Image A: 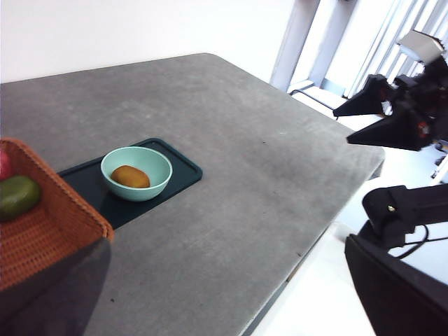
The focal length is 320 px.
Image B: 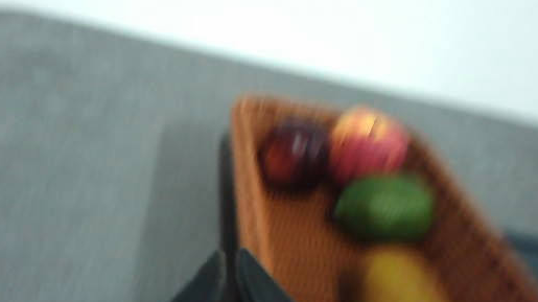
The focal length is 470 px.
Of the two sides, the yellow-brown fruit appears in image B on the right.
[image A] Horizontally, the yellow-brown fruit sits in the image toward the left.
